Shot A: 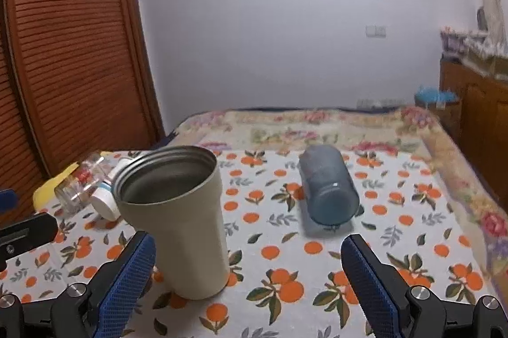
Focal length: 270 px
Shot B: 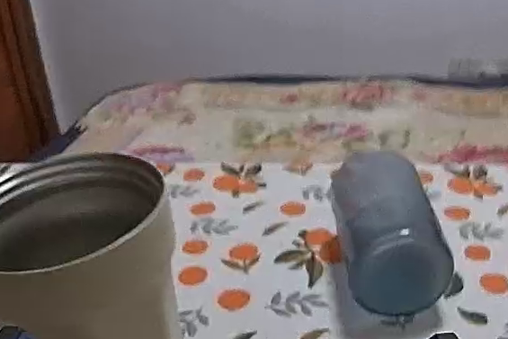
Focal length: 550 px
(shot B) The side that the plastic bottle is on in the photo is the right.
